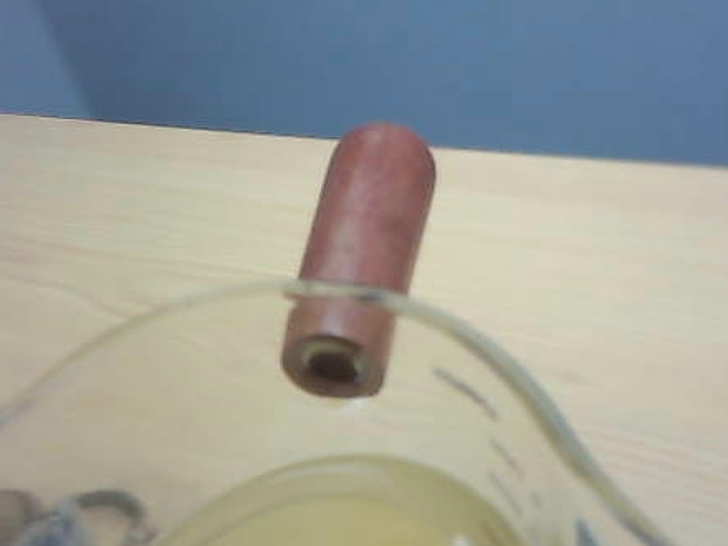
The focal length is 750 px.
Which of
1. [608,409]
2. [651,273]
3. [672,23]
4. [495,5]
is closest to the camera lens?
[608,409]

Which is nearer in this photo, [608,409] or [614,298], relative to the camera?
[608,409]

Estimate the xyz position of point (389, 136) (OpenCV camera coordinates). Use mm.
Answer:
(4, -22, 118)

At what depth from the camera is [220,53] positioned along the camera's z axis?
210.5 cm

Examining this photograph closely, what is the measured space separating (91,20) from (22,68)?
0.33 m

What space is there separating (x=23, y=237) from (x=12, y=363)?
147 millimetres

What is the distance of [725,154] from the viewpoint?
1.56 metres

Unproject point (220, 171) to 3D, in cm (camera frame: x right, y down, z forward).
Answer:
(-10.9, -7.8, 57.5)

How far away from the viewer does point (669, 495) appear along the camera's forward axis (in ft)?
0.94

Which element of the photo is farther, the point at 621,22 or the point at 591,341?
the point at 621,22

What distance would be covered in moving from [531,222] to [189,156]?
11.73 inches

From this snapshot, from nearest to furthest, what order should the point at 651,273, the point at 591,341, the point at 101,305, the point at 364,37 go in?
1. the point at 591,341
2. the point at 651,273
3. the point at 101,305
4. the point at 364,37

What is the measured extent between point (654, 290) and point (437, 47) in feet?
4.75

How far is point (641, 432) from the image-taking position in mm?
310

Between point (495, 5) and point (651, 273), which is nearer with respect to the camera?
point (651, 273)

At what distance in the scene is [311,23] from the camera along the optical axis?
73.22 inches

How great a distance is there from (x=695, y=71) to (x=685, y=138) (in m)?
0.16

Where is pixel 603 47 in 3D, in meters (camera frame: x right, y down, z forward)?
(0.497, -0.469, 1.530)

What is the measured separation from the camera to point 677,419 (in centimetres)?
31.1

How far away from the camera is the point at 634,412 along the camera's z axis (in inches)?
12.56

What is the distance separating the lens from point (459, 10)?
5.359 ft

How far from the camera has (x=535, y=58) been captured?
63.67 inches

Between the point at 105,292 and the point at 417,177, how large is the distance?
39.3cm
